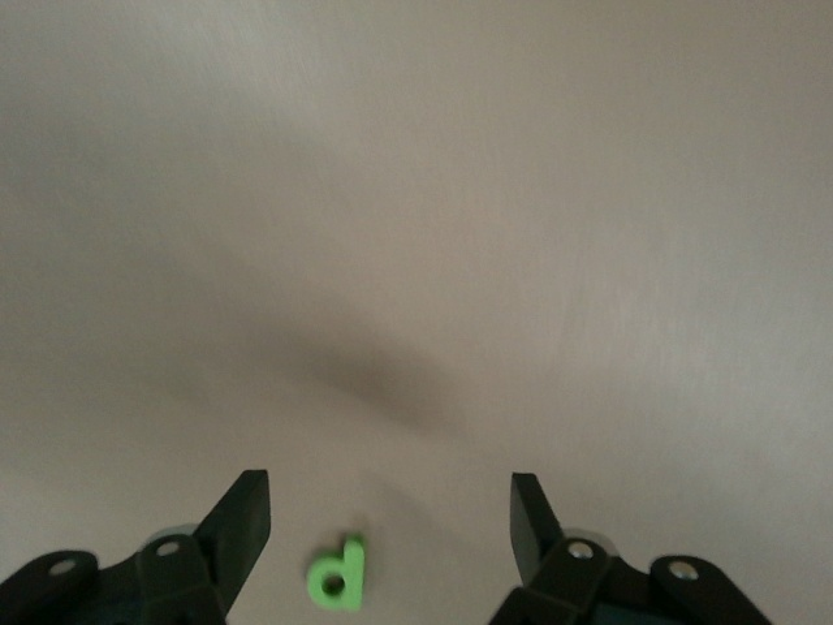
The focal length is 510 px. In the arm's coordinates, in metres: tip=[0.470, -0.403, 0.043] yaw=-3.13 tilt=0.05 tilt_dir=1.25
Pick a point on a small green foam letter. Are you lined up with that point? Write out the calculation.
Small green foam letter: pixel (336, 573)
Spot straight below the gripper: (398, 449)
Offset right in the picture ≈ -0.029 m
Offset up in the picture ≈ -0.056 m
Picture right, in the arm's axes = (cos(yaw), sin(yaw)) = (cos(-3.13), sin(-3.13)) = (-1.000, -0.012)
Picture up, in the arm's axes = (-sin(yaw), cos(yaw)) = (0.012, -1.000)
Move = offset right × picture right + offset up × picture up = -0.029 × (-1.000, -0.012) + (-0.056) × (0.012, -1.000) = (0.028, 0.056) m
New position = tip + move = (0.470, -0.403) + (0.028, 0.056) = (0.498, -0.347) m
Distance to move = √(0.028² + 0.056²) = 0.063 m
Lined up (within 0.02 m)? 0.063 ≥ 0.02, so no
